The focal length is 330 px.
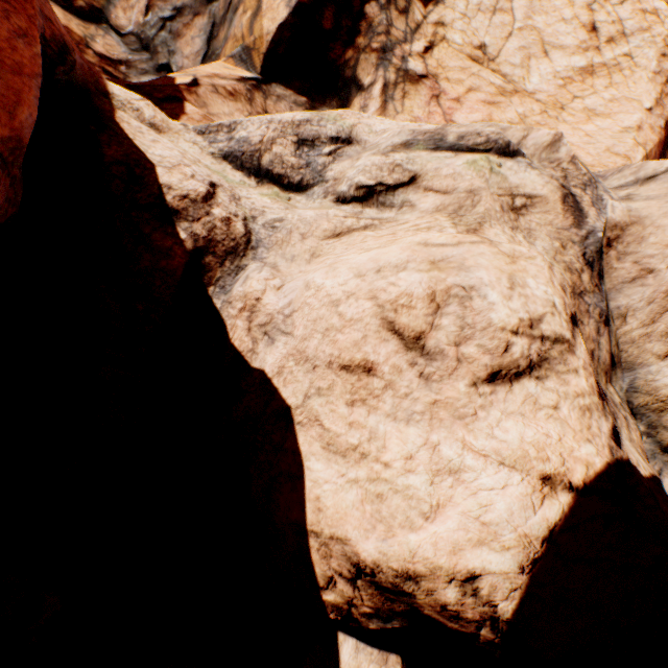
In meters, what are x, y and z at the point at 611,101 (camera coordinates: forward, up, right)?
(11.46, 7.97, 9.51)

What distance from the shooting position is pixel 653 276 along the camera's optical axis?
3.40 metres

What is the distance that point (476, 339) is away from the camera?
241 cm

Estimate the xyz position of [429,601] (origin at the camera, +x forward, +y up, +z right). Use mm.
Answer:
(2221, -1780, 635)

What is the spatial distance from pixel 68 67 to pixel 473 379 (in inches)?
212

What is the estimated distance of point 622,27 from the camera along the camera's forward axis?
494 inches

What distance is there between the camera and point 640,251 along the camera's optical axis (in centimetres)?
359

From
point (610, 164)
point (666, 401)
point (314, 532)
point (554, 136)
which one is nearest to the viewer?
point (314, 532)

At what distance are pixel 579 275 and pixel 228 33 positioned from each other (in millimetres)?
14201

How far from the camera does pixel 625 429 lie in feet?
9.86

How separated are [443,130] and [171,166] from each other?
11.9 ft

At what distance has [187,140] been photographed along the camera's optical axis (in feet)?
17.2

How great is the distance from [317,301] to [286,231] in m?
1.64

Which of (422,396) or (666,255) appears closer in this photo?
(422,396)

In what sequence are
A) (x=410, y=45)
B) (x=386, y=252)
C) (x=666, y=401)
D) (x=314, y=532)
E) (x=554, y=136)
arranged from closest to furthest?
(x=314, y=532) → (x=386, y=252) → (x=666, y=401) → (x=554, y=136) → (x=410, y=45)

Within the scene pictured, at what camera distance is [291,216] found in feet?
15.0

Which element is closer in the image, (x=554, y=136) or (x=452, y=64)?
(x=554, y=136)

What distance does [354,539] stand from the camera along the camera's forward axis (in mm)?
2445

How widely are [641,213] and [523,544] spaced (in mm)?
3839

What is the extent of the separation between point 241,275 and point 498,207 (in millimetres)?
3056

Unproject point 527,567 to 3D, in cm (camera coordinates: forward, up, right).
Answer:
(200, -139, 116)

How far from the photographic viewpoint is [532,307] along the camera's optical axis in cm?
241

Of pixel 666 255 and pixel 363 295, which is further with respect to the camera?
pixel 666 255
